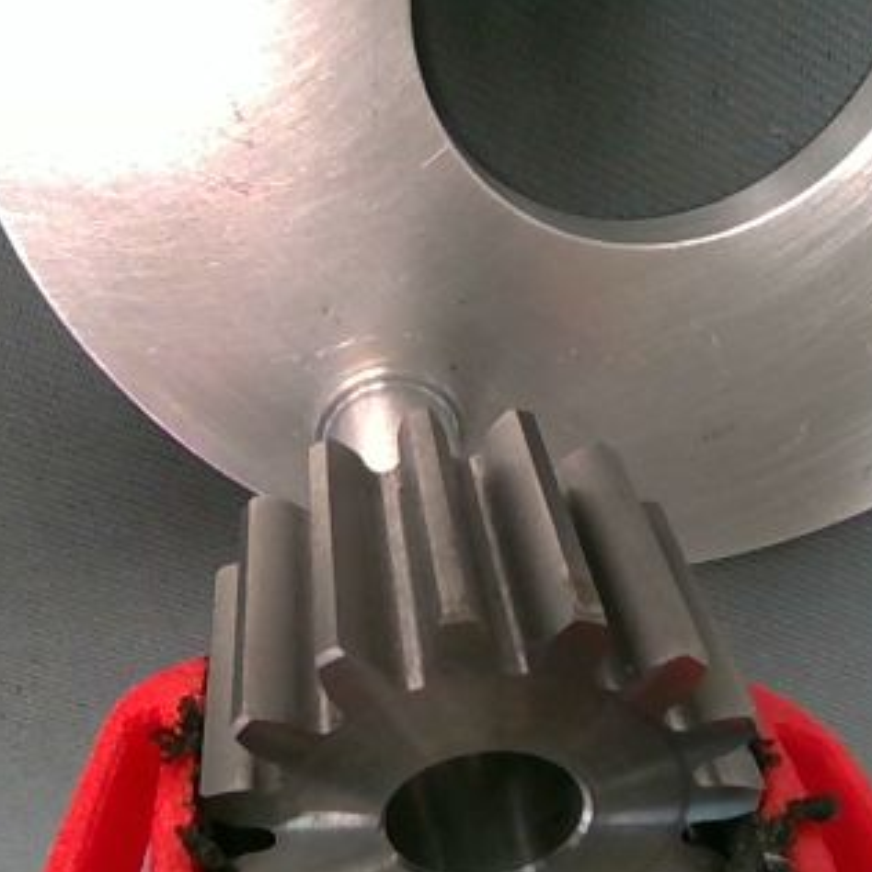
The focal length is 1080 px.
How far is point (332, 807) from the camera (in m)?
0.078
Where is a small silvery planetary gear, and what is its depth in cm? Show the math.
Position in the image: (481, 713)
Edge pixels: (207, 812), (690, 585)
Apparent size = √((690 − 207)² + (812 − 585)²) = 534 px
Real size ≈ 3.8 cm
Distance = focal length × real size ÷ apparent size = 1080 × 3.8 ÷ 534 = 7.7 cm
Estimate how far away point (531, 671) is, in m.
0.071
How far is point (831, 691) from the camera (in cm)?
15.8
